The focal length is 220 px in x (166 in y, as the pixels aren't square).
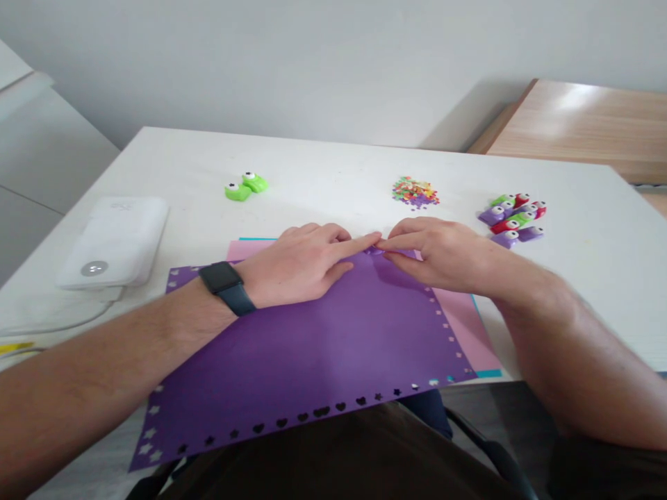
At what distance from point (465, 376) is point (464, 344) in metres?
0.039

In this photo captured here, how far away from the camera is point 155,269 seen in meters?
0.261

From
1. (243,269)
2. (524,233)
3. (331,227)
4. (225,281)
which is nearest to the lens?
(225,281)

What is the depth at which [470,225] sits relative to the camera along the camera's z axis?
33.1 cm

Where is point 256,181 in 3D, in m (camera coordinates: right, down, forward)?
(-0.111, -0.134, 0.321)

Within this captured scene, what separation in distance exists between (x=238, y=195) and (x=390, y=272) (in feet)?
0.827

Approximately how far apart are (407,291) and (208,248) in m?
0.257

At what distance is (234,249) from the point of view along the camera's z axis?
0.923 feet

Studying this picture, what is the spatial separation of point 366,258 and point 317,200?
147 mm

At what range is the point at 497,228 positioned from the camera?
12.58 inches

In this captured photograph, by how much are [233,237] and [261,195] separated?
10.0cm

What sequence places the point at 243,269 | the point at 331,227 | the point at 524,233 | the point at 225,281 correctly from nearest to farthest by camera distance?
the point at 225,281
the point at 243,269
the point at 331,227
the point at 524,233

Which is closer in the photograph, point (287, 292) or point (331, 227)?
point (287, 292)

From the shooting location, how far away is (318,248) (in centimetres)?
20.8

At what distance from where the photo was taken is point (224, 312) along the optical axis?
0.175 m

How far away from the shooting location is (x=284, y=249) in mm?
215

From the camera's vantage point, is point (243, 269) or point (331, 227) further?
point (331, 227)

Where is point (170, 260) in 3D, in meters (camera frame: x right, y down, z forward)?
(-0.191, 0.016, 0.268)

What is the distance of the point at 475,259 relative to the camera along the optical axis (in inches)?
6.80

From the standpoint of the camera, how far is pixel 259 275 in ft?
0.621

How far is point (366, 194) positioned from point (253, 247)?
0.679 feet

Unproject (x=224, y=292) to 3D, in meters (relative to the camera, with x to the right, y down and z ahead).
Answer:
(-0.083, 0.043, 0.172)

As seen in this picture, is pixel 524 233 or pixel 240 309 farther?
pixel 524 233
